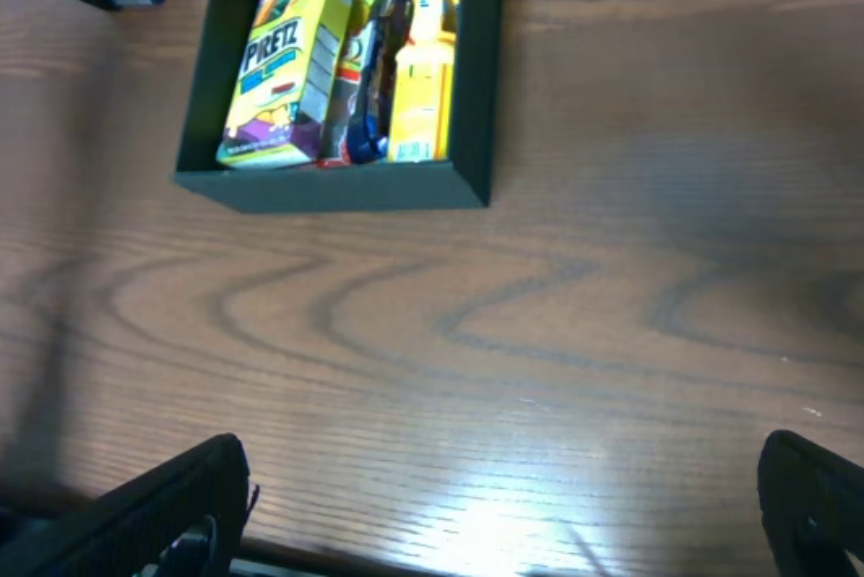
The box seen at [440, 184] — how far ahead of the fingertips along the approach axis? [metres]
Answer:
0.261 metres more.
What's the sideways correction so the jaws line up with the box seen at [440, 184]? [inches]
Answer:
I'd say 1.4 inches left.
